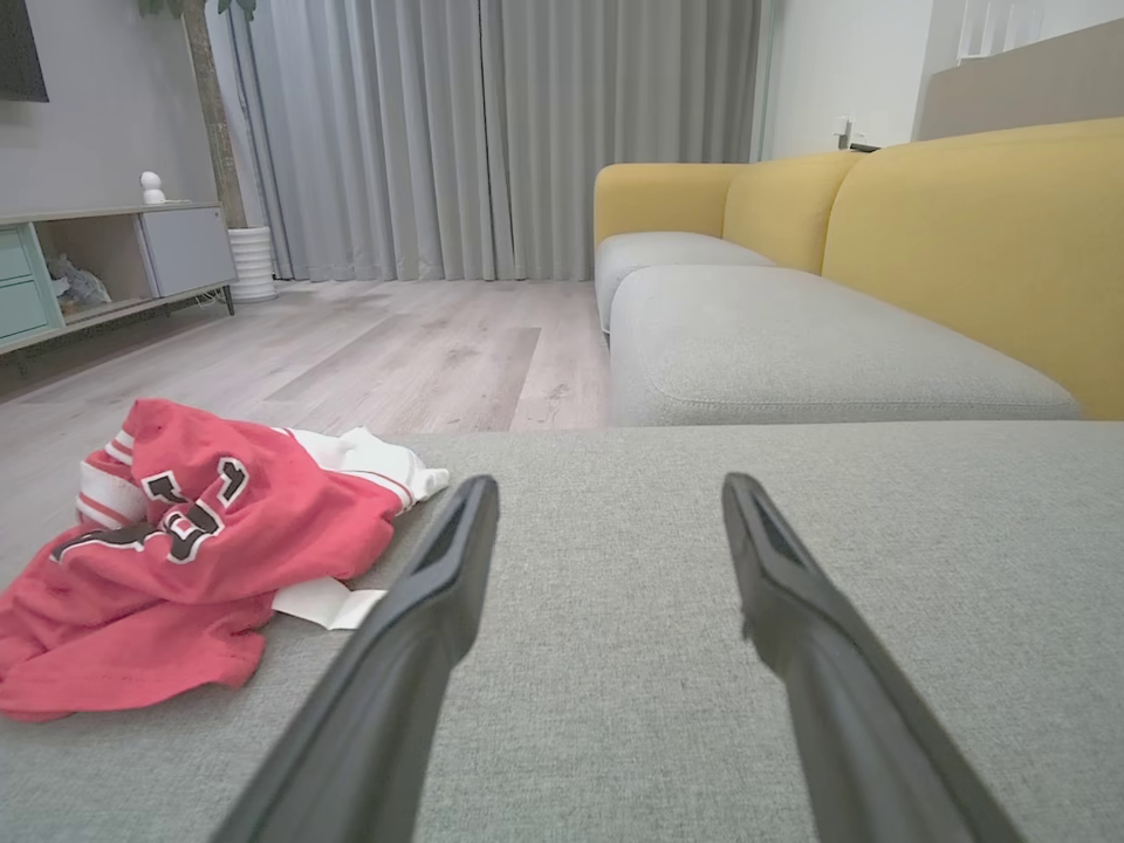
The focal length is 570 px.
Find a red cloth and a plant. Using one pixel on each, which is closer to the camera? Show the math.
Red cloth: at (124, 618), depth: about 23.2 cm
Plant: at (198, 33), depth: about 252.2 cm
Depths: 23.2 < 252.2
Answer: red cloth
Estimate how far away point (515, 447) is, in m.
0.443
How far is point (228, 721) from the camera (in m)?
0.215
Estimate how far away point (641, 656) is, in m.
0.241
